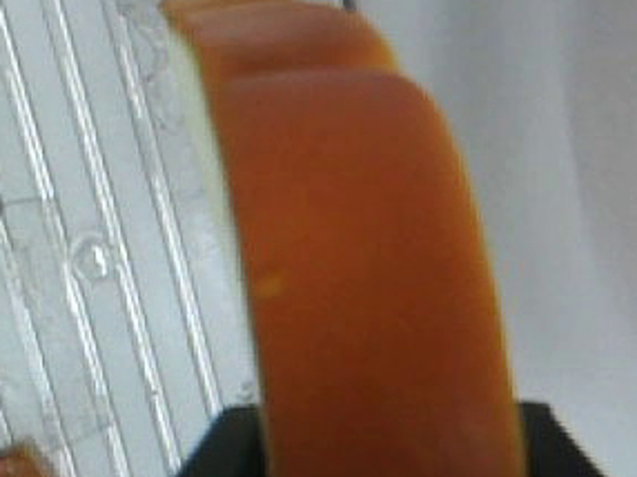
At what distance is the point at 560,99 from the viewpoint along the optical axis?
200 mm

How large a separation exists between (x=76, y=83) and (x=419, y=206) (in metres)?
0.135

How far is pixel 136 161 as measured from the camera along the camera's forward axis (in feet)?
0.694

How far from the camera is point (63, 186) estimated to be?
0.704ft

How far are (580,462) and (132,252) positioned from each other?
5.16 inches

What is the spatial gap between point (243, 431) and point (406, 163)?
3.6 cm

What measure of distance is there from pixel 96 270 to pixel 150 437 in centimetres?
3.6

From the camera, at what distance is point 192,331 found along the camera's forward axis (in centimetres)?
22.0

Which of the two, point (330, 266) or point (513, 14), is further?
point (513, 14)

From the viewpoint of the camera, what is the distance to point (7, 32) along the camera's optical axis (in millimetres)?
208

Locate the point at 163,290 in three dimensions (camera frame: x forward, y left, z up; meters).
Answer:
(0.218, 0.030, -0.010)

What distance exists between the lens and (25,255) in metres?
0.219

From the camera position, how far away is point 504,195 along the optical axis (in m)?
0.206

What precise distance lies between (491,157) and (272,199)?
12.3 centimetres

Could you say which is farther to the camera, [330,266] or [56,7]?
[56,7]

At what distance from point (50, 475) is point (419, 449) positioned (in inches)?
6.48

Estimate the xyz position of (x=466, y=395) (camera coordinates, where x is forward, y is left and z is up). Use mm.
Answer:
(84, -11, -12)

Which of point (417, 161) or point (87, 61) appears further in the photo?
point (87, 61)

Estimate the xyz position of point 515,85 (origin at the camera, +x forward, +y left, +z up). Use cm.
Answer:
(20.0, -3.6, 2.8)

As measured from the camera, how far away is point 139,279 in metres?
0.218

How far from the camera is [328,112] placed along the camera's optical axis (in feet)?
0.303
